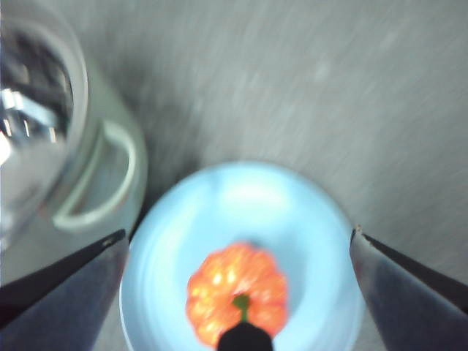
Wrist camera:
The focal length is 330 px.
Prompt: Move the end effector until it points at the orange pumpkin at pixel [238, 285] — how far in each direction, sideways and vertical? Answer in a sentence.
Response: Move the gripper 0.1cm to the left and 8.8cm down.

Prompt: Is 7cm more than the distance from the fingertips to the handle at pixel [67, 222]?
Response: No

Prompt: how far is the blue plate at pixel [260, 204] off the gripper centerline, left or right? Tell me briefly.
Response: Best guess: 2.1cm to the right.

